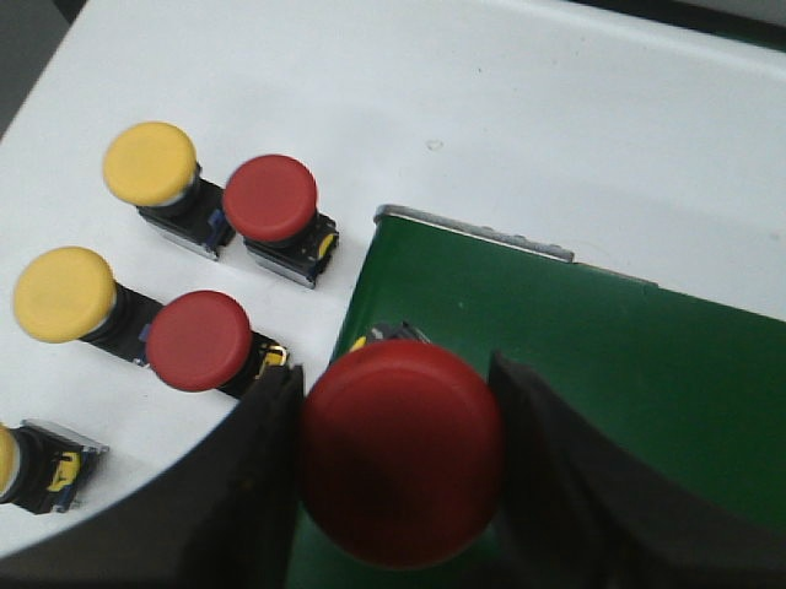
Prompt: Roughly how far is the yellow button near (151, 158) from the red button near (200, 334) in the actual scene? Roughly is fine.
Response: ~3 inches

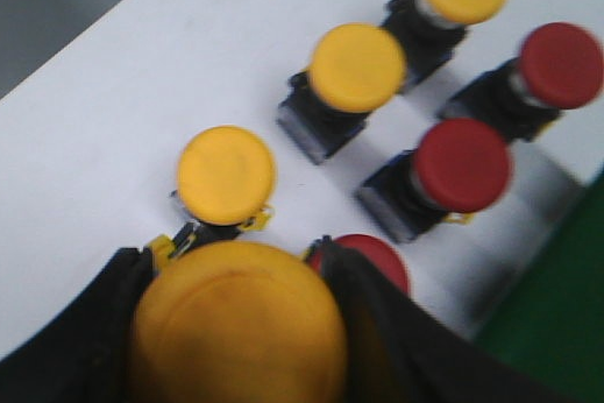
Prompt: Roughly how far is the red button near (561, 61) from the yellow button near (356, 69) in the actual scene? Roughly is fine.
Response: ~3 inches

